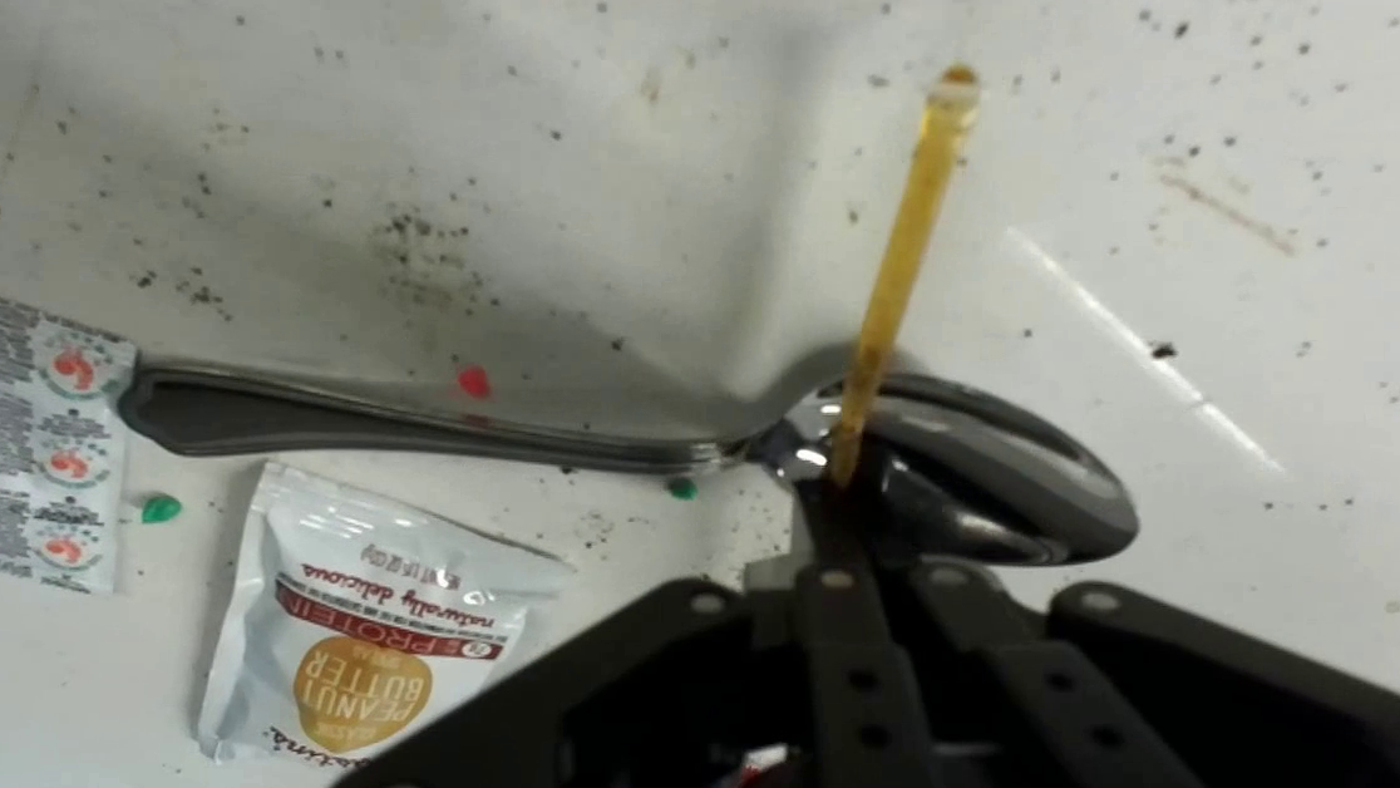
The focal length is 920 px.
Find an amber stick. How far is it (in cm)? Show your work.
Pixel: (900, 274)
Opposite edges: (827, 473), (965, 65)
Size in pixels = sqrt((965 - 827)^2 + (473 - 65)^2) = 431 px
Actual size: about 7.0 cm
Depth = focal length * actual size / size in pixels = 920 * 7.0 / 431 = 14.9 cm
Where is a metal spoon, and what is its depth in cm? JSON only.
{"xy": [561, 444], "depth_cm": 18.4}
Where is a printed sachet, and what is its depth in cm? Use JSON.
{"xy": [28, 439], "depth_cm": 18.8}
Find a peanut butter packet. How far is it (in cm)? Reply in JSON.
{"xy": [366, 614], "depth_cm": 20.7}
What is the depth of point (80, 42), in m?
0.14
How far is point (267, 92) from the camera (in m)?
0.15
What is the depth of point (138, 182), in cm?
15.8
